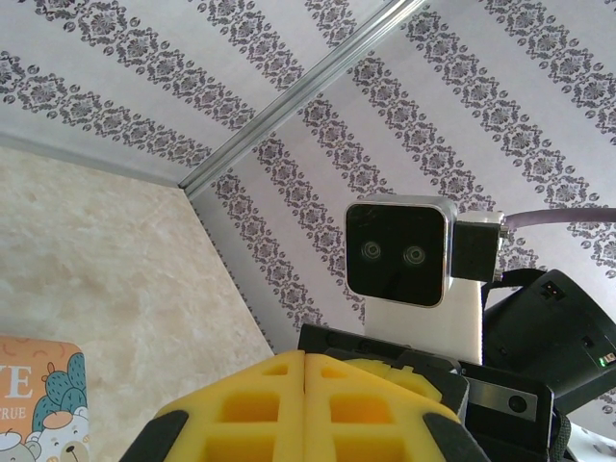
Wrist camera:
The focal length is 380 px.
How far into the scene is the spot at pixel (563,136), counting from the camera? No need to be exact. It's roughly 66 centimeters from the lens.
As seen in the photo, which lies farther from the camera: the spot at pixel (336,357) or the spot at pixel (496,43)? It would be the spot at pixel (496,43).
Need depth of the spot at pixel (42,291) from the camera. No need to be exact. It's roughly 42 centimeters from the lens.
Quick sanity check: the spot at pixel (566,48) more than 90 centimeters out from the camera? No.
